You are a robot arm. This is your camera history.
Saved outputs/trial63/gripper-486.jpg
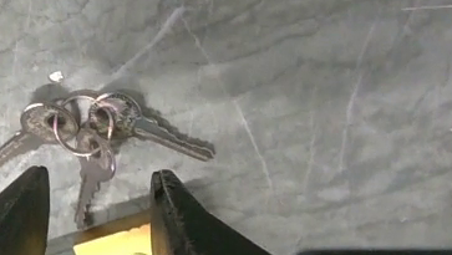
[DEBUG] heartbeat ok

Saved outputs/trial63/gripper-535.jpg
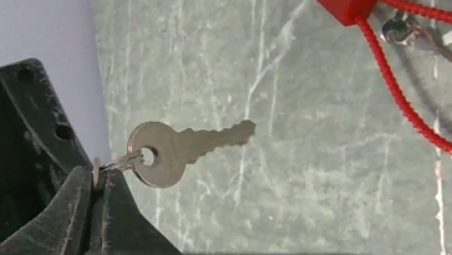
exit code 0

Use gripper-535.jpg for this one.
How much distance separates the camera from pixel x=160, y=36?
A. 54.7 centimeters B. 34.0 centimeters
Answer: A
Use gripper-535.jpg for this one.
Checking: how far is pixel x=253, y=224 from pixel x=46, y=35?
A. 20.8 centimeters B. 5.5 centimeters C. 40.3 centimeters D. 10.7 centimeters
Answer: C
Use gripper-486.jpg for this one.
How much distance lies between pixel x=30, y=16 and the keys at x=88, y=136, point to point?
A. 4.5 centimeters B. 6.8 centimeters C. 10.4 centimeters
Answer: A
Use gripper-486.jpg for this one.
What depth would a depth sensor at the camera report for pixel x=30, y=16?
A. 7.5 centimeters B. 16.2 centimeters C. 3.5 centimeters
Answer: B
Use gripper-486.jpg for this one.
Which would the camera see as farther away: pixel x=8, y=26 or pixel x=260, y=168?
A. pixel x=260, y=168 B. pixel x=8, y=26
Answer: A
